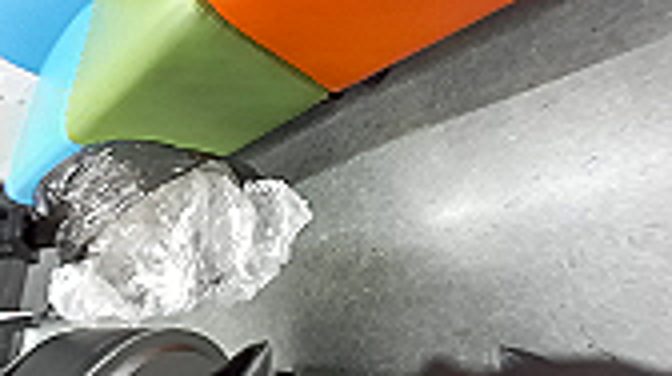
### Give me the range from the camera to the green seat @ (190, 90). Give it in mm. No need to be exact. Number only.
742

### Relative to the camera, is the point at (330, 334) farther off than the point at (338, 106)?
No.

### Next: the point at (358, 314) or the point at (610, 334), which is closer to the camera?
point at (610, 334)

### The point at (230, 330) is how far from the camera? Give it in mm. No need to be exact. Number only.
996

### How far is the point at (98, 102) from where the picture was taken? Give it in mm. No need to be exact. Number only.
791

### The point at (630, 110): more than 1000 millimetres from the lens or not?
No.

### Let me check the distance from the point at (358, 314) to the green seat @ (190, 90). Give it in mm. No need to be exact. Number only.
580

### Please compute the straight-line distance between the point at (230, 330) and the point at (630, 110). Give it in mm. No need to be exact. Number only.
1005

